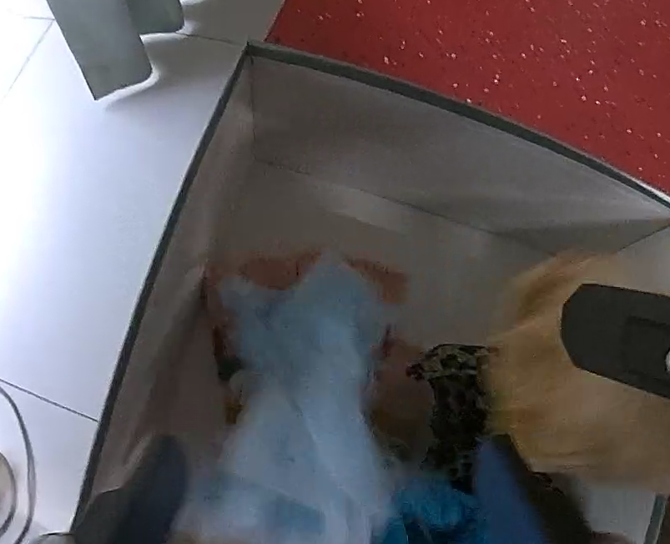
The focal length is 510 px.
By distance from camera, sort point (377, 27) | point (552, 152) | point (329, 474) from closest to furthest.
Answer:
point (329, 474) < point (552, 152) < point (377, 27)

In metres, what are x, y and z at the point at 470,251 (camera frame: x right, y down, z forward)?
(0.071, -0.011, 0.266)

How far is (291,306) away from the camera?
19.5 centimetres

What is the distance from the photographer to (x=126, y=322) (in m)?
0.761

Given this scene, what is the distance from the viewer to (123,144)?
841mm

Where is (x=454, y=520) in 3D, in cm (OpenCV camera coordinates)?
(4.5, 9.2, 17.2)

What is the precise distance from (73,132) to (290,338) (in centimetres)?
85.7

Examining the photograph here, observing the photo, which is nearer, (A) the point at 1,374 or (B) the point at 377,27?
(B) the point at 377,27

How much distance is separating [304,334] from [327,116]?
9.2 cm

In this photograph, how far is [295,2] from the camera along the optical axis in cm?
30.2

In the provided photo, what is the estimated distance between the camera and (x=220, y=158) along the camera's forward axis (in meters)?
0.191

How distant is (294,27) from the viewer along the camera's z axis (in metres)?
0.297

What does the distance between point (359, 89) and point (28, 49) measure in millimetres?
1056

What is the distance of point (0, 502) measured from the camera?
66.0 cm

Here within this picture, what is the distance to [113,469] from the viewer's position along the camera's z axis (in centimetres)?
15.3

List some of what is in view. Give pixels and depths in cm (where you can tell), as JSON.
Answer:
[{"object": "white open box", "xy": [410, 169], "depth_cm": 23.3}, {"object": "dark patterned band", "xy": [456, 395]}]

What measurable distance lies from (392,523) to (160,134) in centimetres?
82.9

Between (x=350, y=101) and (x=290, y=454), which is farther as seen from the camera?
(x=350, y=101)
